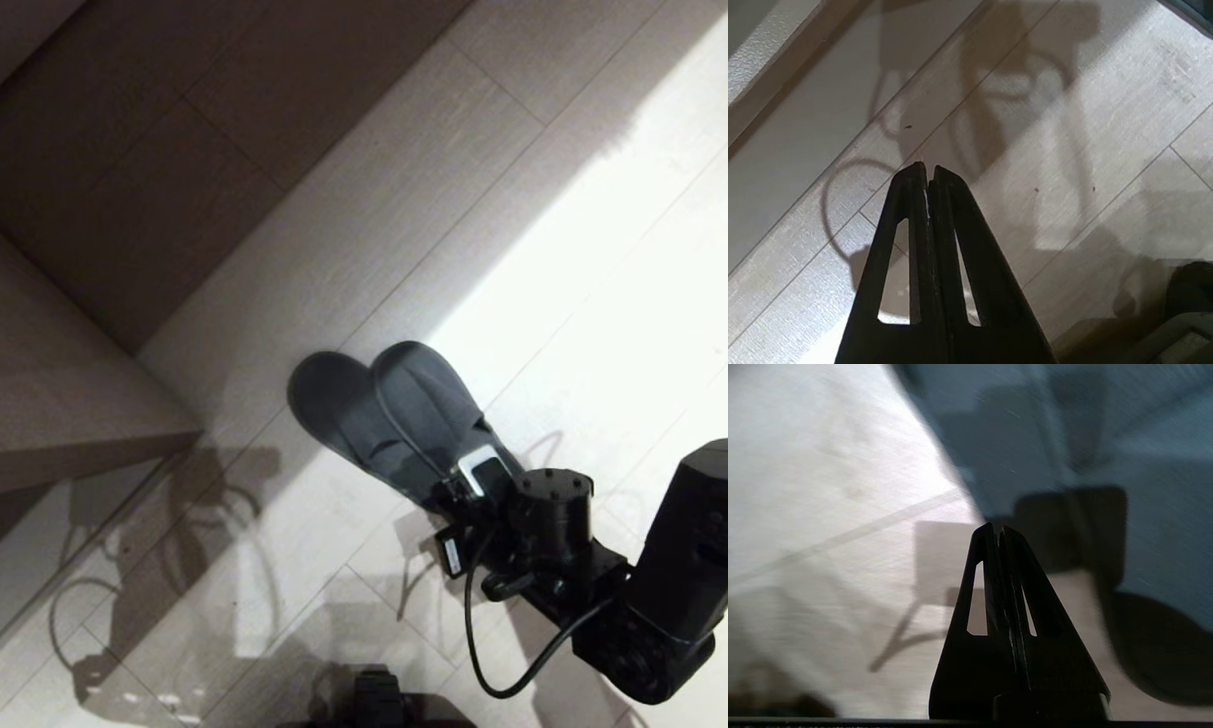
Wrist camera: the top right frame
Estimate how far from the lens the surface at (1104, 105) is. Reply in plain English.
Answer:
The distance from the camera to the surface at (1104, 105) comes out to 0.553 meters.
Estimate how far from the lens the surface at (775, 149) is. Reply in plain English.
Answer:
The distance from the camera to the surface at (775, 149) comes out to 0.428 meters.
Estimate how far from the lens the surface at (1035, 67) is. Reply in plain English.
Answer:
The distance from the camera to the surface at (1035, 67) comes out to 0.536 meters.
Estimate how far from the lens the surface at (1098, 180) is. Reply in plain English.
Answer:
The distance from the camera to the surface at (1098, 180) comes out to 0.563 meters.
Estimate how far from the lens the surface at (1098, 198) is. Reply in plain English.
Answer:
The distance from the camera to the surface at (1098, 198) comes out to 0.565 meters.
Estimate how far from the lens the surface at (921, 83) is. Reply in plain English.
Answer:
The distance from the camera to the surface at (921, 83) comes out to 0.520 meters.
Estimate the distance from the camera to the surface at (870, 156). Reply in plain English.
Answer:
The depth of the surface at (870, 156) is 0.519 meters.
Could you work out the distance between the surface at (1098, 198) and the surface at (1104, 105)? Reply in plain English.
Answer:
The distance of the surface at (1098, 198) from the surface at (1104, 105) is about 0.102 meters.
